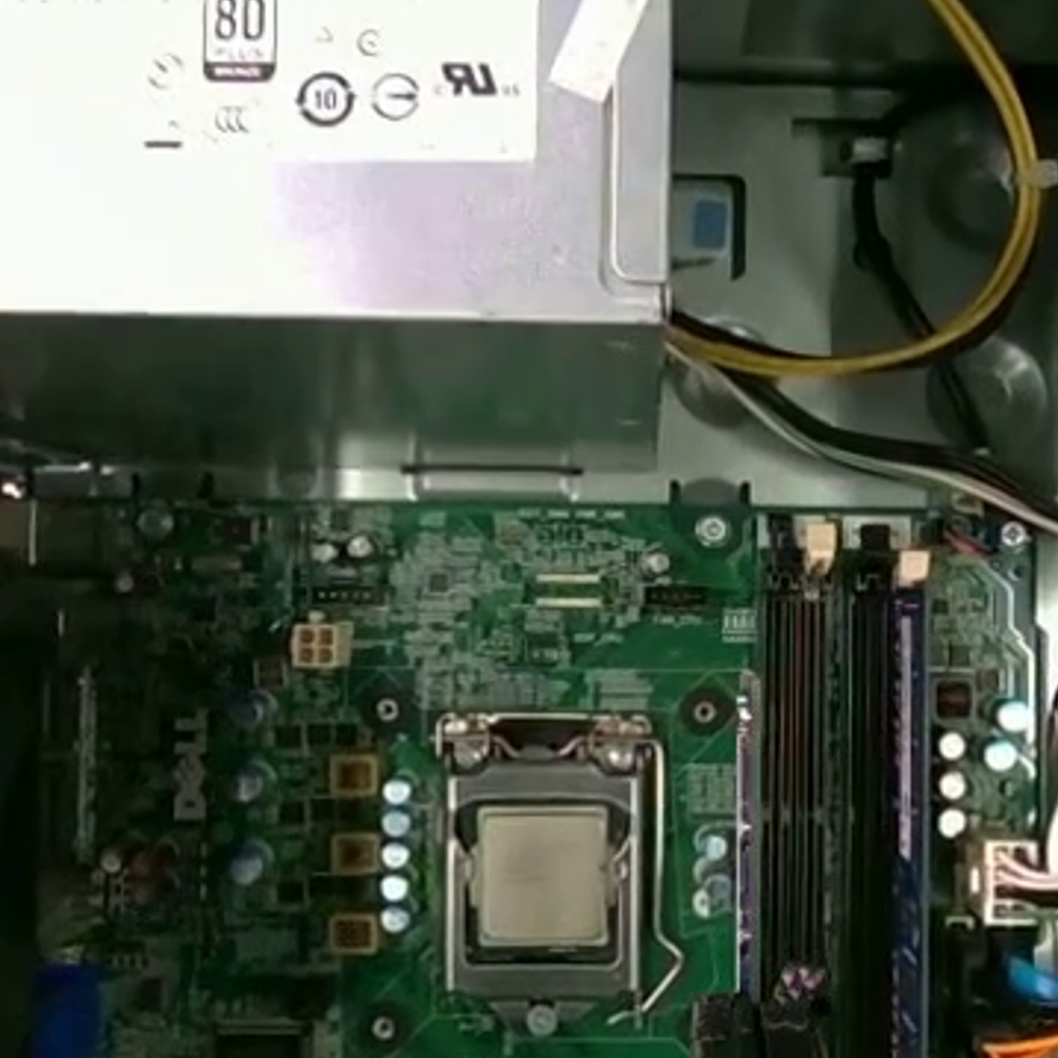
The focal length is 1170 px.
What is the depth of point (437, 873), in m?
0.274
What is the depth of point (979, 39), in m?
0.211
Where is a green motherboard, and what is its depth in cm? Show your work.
Position in the image: (449, 791)
Opposite edges: (81, 859), (979, 859)
Size in pixels = 979 - 81 = 898 px
Real size ~ 21.0 cm
Depth = focal length * real size / size in pixels = 1170 * 21.0 / 898 = 27.4 cm
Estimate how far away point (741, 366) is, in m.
0.261
